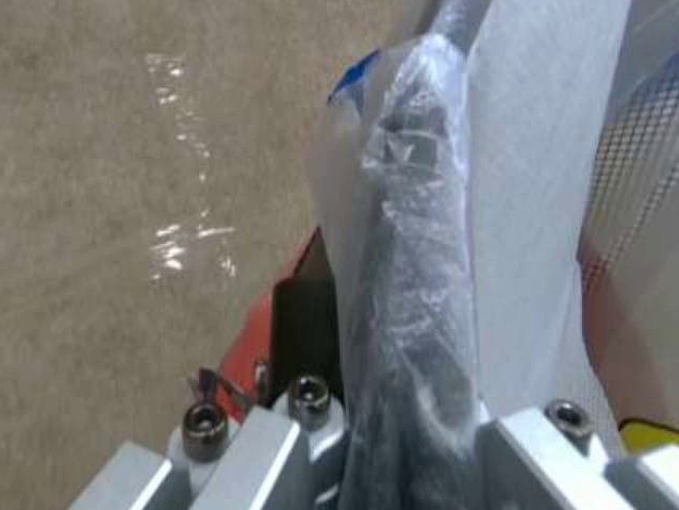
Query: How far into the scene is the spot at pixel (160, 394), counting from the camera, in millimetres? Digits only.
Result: 428
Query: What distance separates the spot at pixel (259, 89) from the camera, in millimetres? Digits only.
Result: 602
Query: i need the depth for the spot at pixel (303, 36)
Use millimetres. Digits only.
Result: 664
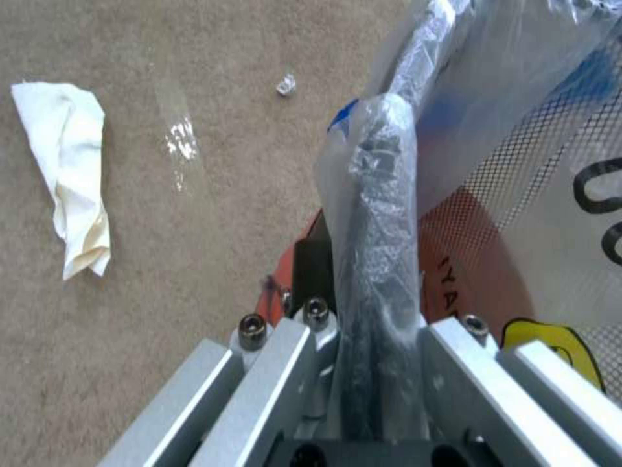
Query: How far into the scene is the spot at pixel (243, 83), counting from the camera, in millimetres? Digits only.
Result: 538
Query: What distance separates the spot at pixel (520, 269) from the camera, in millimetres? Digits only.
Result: 201
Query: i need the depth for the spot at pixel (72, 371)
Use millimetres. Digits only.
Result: 357
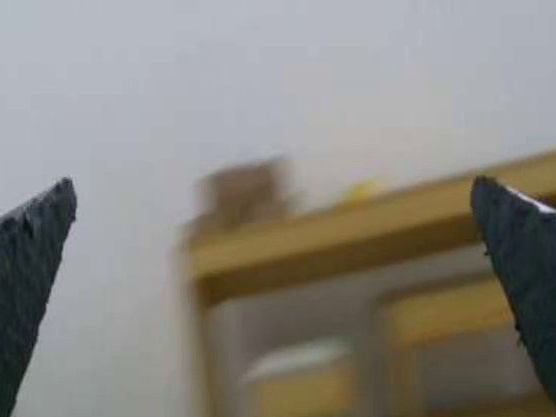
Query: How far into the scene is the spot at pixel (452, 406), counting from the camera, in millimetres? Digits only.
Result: 2140
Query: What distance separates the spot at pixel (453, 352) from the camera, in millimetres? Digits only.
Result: 2183
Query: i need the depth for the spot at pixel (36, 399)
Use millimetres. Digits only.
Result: 2215
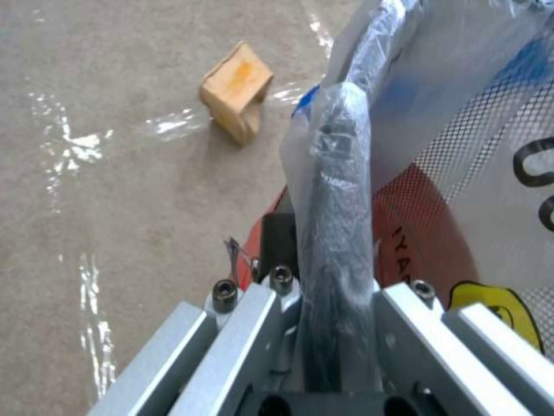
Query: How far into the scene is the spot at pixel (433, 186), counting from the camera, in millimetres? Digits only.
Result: 200
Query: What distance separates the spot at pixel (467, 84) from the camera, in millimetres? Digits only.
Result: 155
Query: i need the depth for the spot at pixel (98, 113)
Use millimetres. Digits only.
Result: 472
